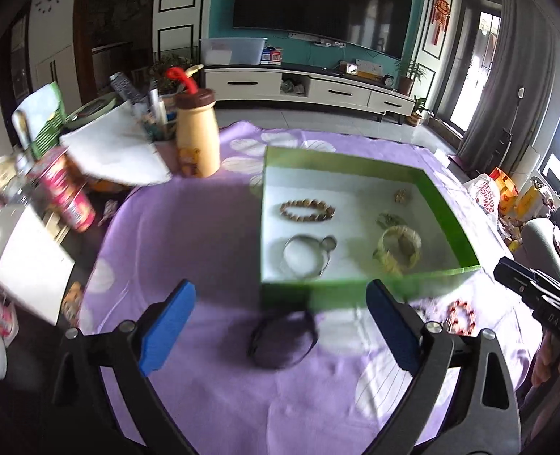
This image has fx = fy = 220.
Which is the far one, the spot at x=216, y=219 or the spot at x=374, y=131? The spot at x=374, y=131.
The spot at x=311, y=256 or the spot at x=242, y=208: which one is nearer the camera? The spot at x=311, y=256.
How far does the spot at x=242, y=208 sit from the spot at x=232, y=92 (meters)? About 1.60 meters.
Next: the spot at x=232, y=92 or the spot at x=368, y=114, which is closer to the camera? The spot at x=232, y=92.
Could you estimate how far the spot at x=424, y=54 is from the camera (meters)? About 1.50 meters.
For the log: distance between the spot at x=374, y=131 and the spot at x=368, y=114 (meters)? About 0.31 meters.
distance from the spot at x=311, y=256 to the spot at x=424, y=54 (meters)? About 2.78 meters.
